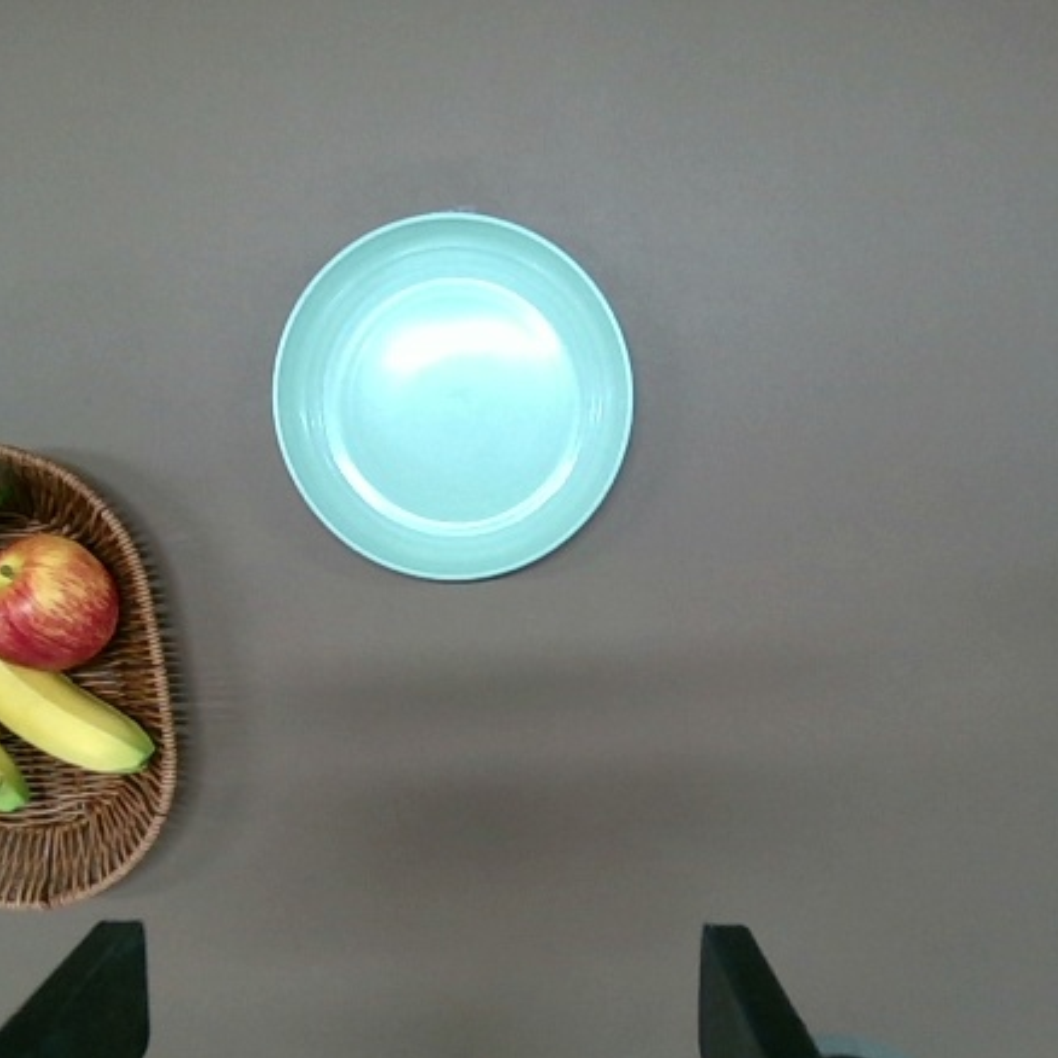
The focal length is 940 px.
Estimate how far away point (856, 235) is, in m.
0.510
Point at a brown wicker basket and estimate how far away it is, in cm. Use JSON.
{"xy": [47, 856], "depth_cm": 57.7}
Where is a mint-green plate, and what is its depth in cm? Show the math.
Location: (455, 380)
Edge pixels: (452, 213), (452, 578)
Apparent span = 578 - 213 = 365 px
Physical span ≈ 19.9 cm
Distance = focal length · physical span / apparent span = 940 · 19.9 / 365 = 51.2 cm
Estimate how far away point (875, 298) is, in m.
0.515
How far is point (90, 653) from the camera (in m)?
0.528
